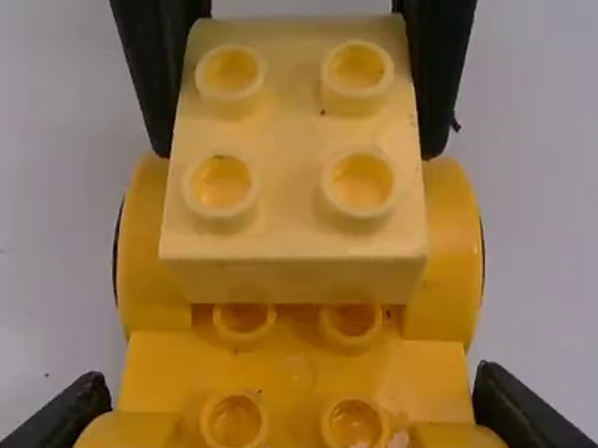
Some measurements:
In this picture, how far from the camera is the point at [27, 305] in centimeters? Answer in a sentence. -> The point at [27, 305] is at a depth of 11.7 cm.
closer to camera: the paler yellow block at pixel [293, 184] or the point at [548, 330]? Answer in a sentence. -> For the paler yellow block at pixel [293, 184] versus the point at [548, 330], closer to the camera is the paler yellow block at pixel [293, 184].
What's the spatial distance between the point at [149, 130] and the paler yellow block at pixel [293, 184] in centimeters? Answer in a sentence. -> The actual distance between the point at [149, 130] and the paler yellow block at pixel [293, 184] is close to 2.5 cm.
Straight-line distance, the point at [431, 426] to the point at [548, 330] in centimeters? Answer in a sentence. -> Measured point to point, the point at [431, 426] and the point at [548, 330] are 4.6 cm apart.
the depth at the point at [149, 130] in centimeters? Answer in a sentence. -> The point at [149, 130] is at a depth of 8.4 cm.
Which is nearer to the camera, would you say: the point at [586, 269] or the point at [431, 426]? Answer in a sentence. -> Comparing the point at [586, 269] with the point at [431, 426], the nearer to the camera is the point at [431, 426].
